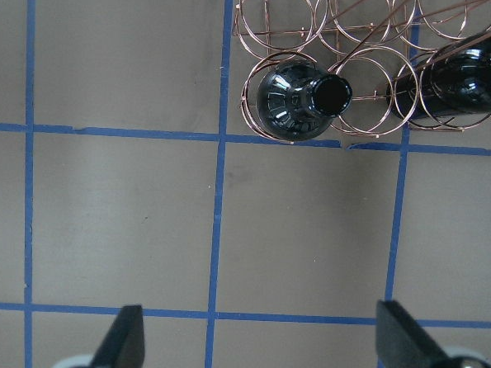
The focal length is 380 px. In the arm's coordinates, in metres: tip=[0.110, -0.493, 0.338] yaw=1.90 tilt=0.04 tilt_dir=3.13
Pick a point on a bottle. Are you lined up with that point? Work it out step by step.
Bottle: at (297, 112)
Spot straight below the gripper: (235, 201)
Gap right in the image ≈ 0.045 m
Gap up in the image ≈ 0.095 m
Image right, in the arm's axes = (cos(yaw), sin(yaw)) = (cos(1.90), sin(1.90)) = (-0.323, 0.946)
Image up, in the arm's axes = (-sin(yaw), cos(yaw)) = (-0.946, -0.323)
Move = gap right × image right + gap up × image up = 0.045 × (-0.323, 0.946) + 0.095 × (-0.946, -0.323) = (-0.104, 0.012) m
Goal = tip + move = (0.110, -0.493) + (-0.104, 0.012) = (0.006, -0.481) m
Length of the move = √((-0.104)² + 0.012²) = 0.105 m
Lined up (within 0.02 m)? 0.105 ≥ 0.02, so no
